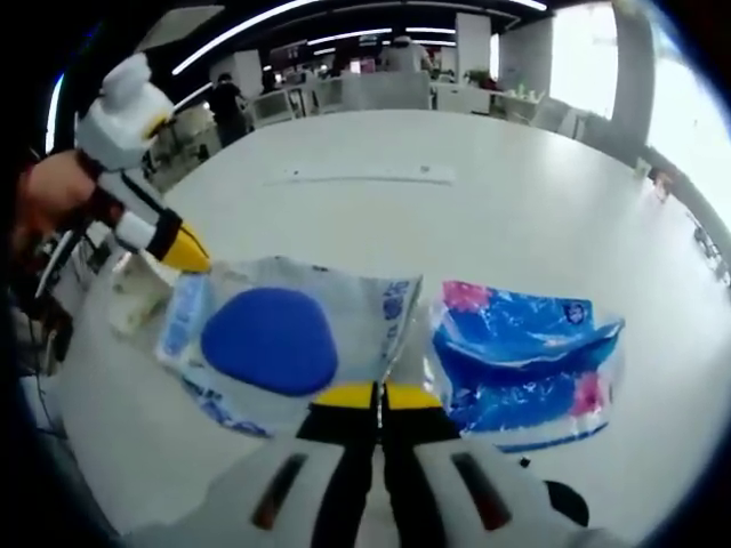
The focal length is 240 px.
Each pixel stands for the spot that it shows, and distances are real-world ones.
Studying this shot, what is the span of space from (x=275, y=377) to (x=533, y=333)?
167 millimetres

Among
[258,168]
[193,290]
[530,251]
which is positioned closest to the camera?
[193,290]

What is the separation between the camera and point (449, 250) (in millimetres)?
201

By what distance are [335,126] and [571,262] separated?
0.637m

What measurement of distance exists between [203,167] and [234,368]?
718 millimetres

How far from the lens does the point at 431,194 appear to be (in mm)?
265

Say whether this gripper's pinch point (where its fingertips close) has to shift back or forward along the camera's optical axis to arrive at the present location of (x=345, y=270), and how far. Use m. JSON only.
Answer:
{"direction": "forward", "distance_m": 0.068}

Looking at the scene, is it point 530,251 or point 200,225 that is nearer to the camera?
point 530,251

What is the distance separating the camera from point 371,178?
30.4 cm

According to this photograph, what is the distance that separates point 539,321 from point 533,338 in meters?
0.016

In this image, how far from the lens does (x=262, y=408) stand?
11.9 centimetres

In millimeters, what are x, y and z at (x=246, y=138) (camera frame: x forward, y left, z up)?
(691, 488, 519)

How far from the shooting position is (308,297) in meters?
0.166

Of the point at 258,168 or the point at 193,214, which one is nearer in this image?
the point at 193,214

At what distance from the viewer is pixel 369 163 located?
34.1 centimetres

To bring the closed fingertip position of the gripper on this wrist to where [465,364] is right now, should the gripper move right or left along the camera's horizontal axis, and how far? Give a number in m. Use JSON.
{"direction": "right", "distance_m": 0.034}

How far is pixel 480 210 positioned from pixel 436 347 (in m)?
0.185

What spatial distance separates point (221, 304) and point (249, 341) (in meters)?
0.051

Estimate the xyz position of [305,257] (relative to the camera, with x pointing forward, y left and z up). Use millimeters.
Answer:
(210, 64, 18)

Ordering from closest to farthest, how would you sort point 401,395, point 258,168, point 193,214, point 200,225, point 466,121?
point 401,395 < point 200,225 < point 193,214 < point 258,168 < point 466,121

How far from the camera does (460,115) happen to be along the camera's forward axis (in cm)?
60.8

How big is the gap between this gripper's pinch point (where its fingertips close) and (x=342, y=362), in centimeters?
3.2

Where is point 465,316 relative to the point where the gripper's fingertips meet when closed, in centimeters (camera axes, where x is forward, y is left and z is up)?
(1.4, -4.5, 3.0)

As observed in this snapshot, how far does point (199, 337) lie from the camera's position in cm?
14.9

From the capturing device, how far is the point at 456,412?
107 mm

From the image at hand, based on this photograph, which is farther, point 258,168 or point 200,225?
point 258,168

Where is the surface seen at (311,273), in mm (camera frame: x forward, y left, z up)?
(177, 49, 3)
